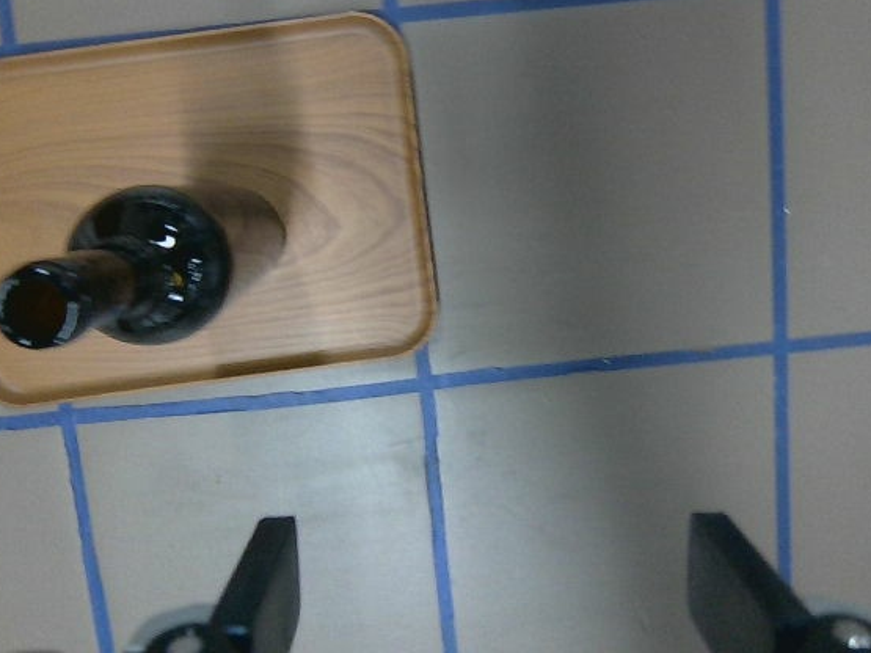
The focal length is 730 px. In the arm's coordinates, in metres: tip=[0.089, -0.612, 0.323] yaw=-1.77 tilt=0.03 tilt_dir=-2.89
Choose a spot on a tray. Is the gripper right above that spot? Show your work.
Tray: at (294, 110)
Spot straight below the gripper: (446, 301)
Gap right in the image: about -0.097 m
Gap up in the image: about 0.124 m
Image right, in the arm's axes = (cos(yaw), sin(yaw)) = (cos(-1.77), sin(-1.77)) = (-0.198, -0.980)
Image up, in the arm's axes = (-sin(yaw), cos(yaw)) = (0.980, -0.198)
Move = gap right * image right + gap up * image up = -0.097 * (-0.198, -0.980) + 0.124 * (0.980, -0.198) = (0.141, 0.071) m
Goal = tip + move = (0.089, -0.612) + (0.141, 0.071) = (0.230, -0.541) m
Distance to move = sqrt(0.141^2 + 0.071^2) = 0.158 m
Lined up (within 0.02 m)? 0.158 >= 0.02, so no
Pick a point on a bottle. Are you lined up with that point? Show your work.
Bottle: at (143, 275)
Spot straight below the gripper: (446, 301)
Gap right in the image: about -0.124 m
Gap up in the image: about 0.042 m
Image right, in the arm's axes = (cos(yaw), sin(yaw)) = (cos(-1.77), sin(-1.77)) = (-0.198, -0.980)
Image up, in the arm's axes = (-sin(yaw), cos(yaw)) = (0.980, -0.198)
Move = gap right * image right + gap up * image up = -0.124 * (-0.198, -0.980) + 0.042 * (0.980, -0.198) = (0.066, 0.113) m
Goal = tip + move = (0.089, -0.612) + (0.066, 0.113) = (0.155, -0.499) m
Distance to move = sqrt(0.066^2 + 0.113^2) = 0.131 m
Lined up (within 0.02 m)? 0.131 >= 0.02, so no
